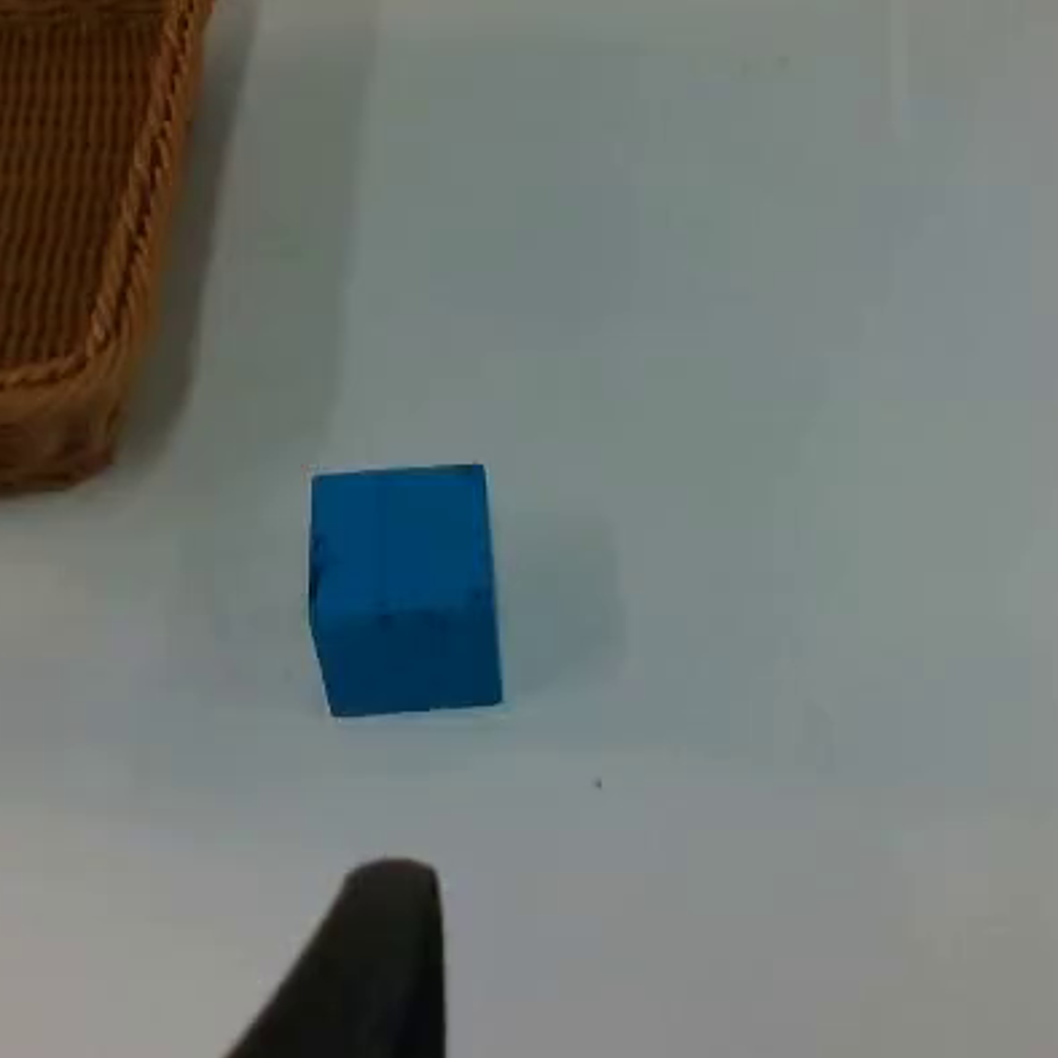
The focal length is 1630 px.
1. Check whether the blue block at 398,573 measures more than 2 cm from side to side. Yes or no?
yes
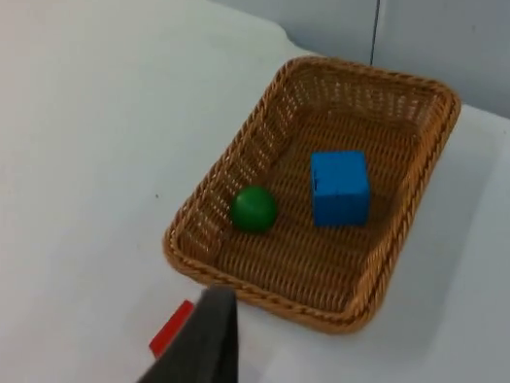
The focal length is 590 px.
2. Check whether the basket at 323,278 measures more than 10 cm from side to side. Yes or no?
yes
